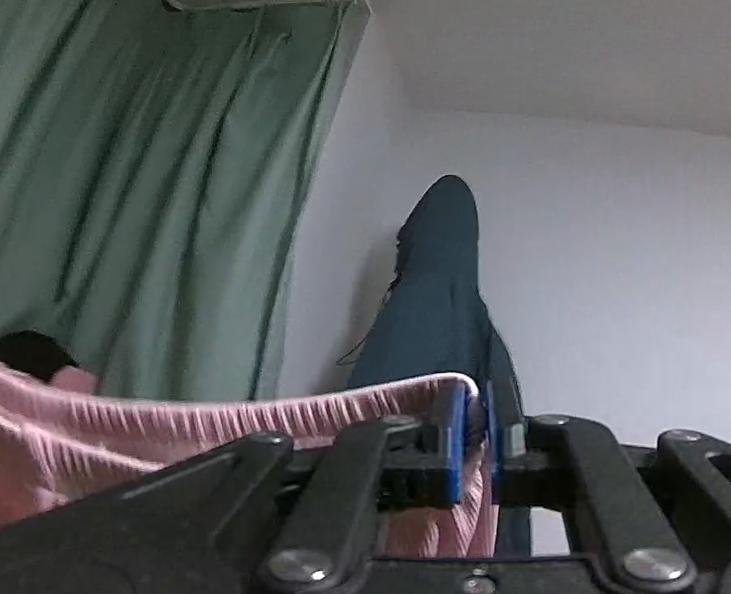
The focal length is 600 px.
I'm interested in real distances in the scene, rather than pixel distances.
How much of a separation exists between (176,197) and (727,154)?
1.556 metres

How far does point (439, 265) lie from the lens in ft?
4.628

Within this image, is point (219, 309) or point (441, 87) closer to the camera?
point (219, 309)

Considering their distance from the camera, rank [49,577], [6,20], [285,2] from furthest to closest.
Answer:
1. [285,2]
2. [6,20]
3. [49,577]

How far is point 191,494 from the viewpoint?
82 mm

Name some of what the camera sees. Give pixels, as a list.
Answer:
- pink cloth (61, 418)

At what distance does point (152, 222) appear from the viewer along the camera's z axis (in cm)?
145.6

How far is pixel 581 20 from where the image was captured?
56.72 inches

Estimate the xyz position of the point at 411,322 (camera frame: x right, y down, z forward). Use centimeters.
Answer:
(9.5, 5.3, 126.7)

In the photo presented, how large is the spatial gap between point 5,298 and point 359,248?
982mm

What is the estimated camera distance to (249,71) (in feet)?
5.138

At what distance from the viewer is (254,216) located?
133.2cm

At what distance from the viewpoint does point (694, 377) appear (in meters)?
1.348

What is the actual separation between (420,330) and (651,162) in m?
0.946

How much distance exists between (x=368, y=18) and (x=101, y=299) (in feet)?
3.610

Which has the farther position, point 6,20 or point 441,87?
point 441,87

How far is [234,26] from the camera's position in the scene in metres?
1.701

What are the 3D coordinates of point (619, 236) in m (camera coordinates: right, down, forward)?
(0.694, -0.163, 1.571)
